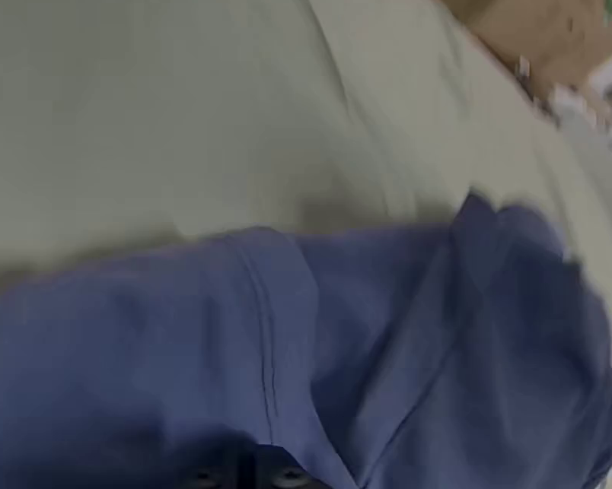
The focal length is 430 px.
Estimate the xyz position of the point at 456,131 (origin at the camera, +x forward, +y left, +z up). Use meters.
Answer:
(0.324, -0.119, 0.089)

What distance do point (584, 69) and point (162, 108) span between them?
1072mm

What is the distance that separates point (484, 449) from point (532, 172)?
337mm

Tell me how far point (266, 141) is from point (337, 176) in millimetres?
38

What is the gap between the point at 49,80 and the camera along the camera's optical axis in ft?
0.45

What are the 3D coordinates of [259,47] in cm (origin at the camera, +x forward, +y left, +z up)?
(22.7, 2.4, 11.1)

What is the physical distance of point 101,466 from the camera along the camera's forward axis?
0.296ft

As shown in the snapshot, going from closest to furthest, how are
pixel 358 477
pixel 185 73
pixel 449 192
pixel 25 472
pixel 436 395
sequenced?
pixel 25 472 < pixel 358 477 < pixel 436 395 < pixel 185 73 < pixel 449 192

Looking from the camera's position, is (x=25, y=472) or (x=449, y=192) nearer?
(x=25, y=472)

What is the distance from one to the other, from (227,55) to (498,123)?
0.32 meters

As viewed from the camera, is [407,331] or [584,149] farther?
[584,149]

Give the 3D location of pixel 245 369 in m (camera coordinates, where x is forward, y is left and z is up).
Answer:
(0.117, 0.017, -0.035)

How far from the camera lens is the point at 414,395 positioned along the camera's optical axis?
0.15 meters

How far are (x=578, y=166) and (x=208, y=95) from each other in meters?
0.62

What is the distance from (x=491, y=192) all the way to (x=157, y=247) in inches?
10.10

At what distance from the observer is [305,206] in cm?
17.7

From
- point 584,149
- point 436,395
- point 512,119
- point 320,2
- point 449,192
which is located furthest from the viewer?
point 584,149

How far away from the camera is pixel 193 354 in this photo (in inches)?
4.37

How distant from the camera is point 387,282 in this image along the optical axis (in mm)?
165

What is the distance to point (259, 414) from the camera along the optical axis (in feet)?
0.38

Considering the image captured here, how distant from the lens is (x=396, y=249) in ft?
0.58

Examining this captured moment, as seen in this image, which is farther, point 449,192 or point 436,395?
point 449,192

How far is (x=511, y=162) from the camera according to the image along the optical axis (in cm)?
37.3
